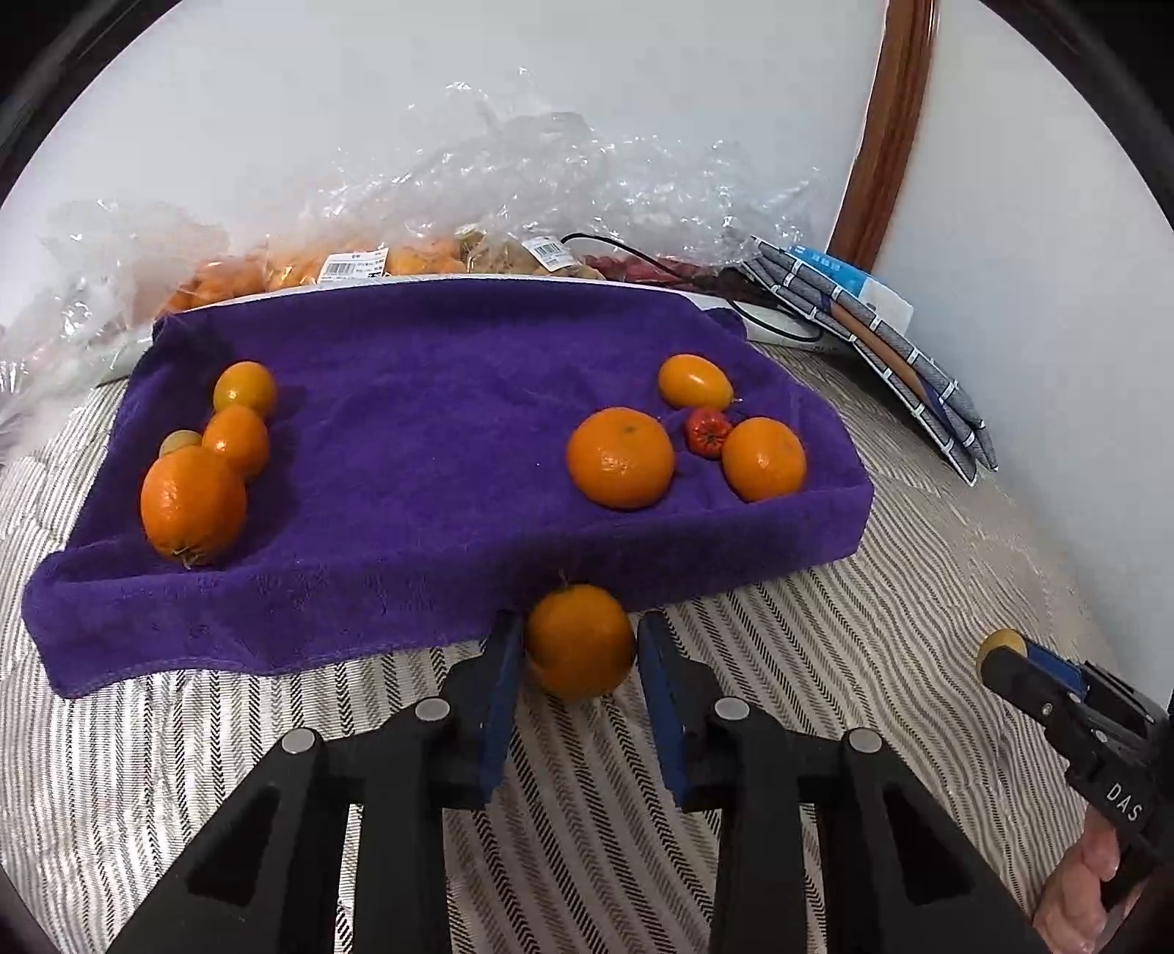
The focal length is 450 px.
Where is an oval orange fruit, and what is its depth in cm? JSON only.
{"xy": [621, 461], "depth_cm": 16.2}
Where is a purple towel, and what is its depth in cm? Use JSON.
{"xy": [413, 505], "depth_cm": 16.1}
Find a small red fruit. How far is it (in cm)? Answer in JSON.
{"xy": [706, 428], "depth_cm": 20.2}
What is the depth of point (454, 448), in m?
0.186
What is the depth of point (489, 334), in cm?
25.8
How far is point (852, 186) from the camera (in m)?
0.443
